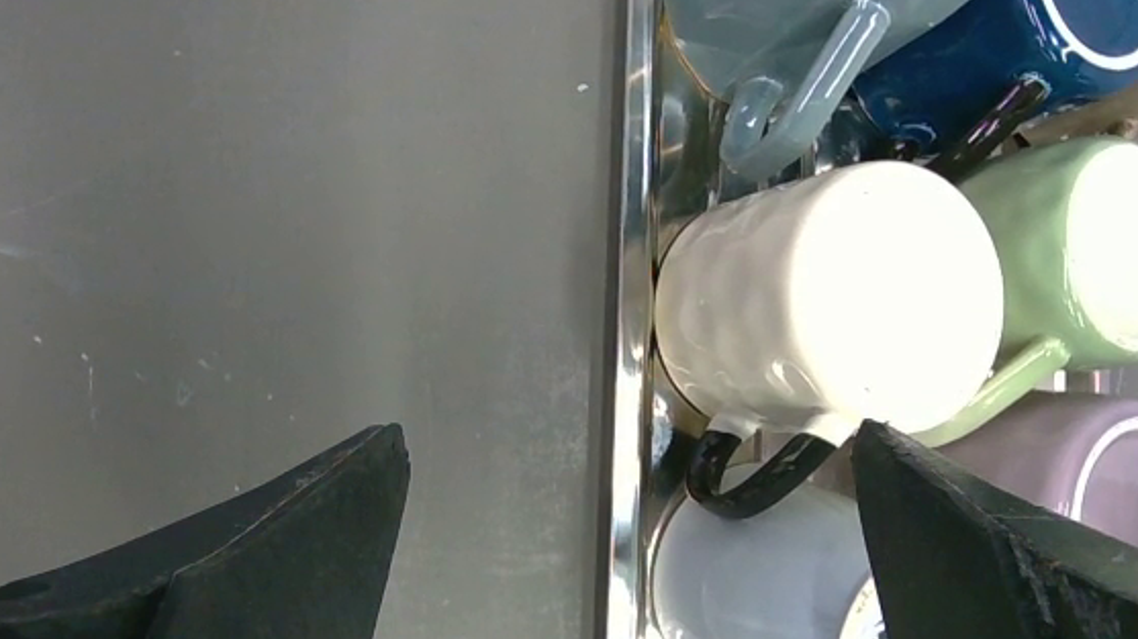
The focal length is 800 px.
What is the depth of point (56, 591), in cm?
7.5
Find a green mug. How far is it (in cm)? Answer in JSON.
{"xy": [1089, 217], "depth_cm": 26.2}
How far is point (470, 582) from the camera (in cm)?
26.6
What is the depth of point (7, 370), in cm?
21.7
